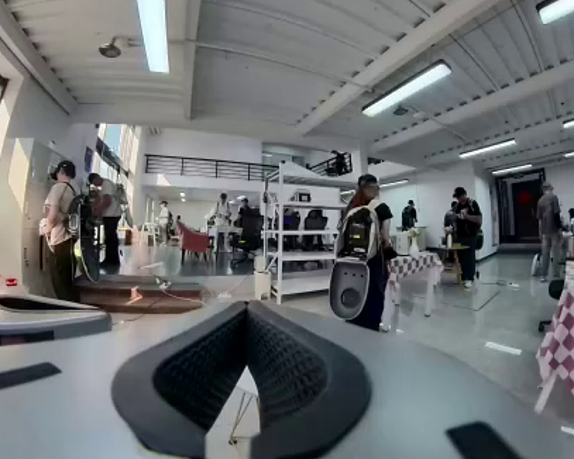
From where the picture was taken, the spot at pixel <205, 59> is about 1.760 m away.
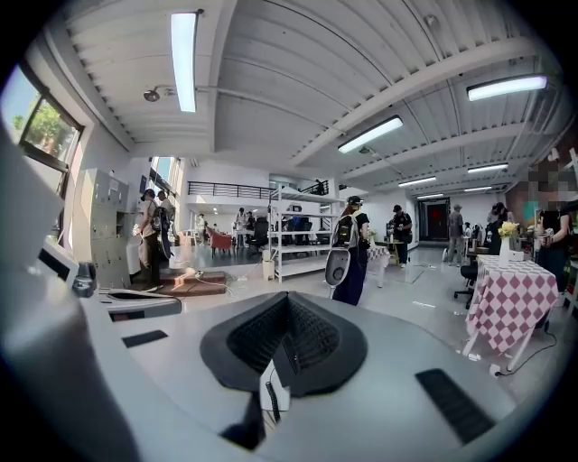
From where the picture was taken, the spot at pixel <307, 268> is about 3.057 m away.
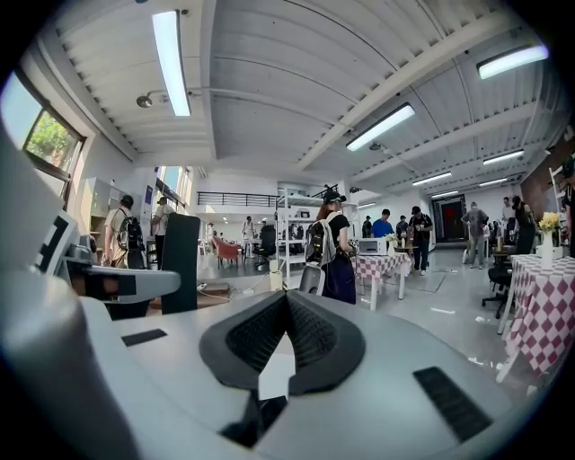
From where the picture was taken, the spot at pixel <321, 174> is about 3.526 m away.
